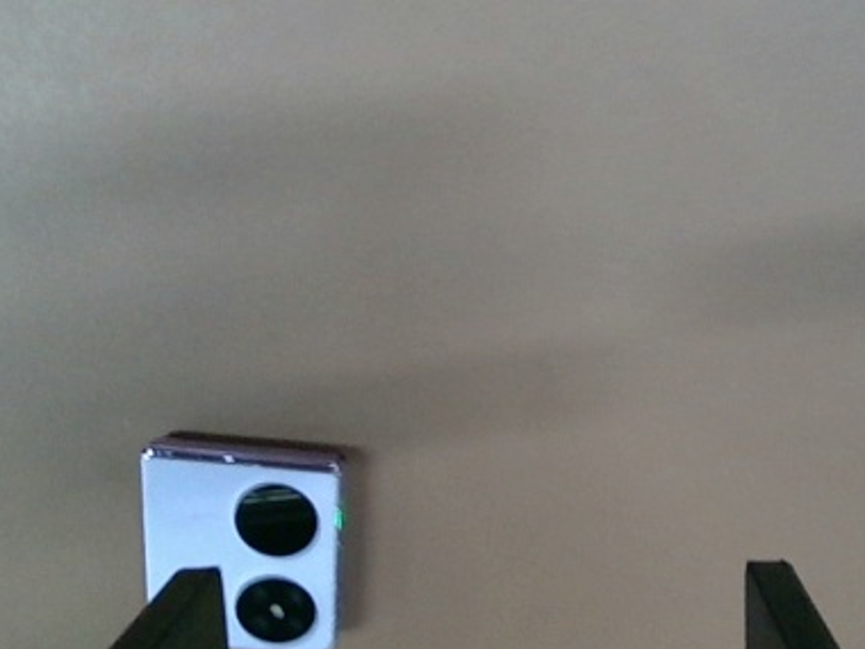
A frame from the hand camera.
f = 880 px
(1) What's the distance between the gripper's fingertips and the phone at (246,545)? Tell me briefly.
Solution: About 7.6 in straight-line.
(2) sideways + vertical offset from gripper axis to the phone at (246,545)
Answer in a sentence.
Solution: You'd move 3.8 in to the left and 2.5 in down.
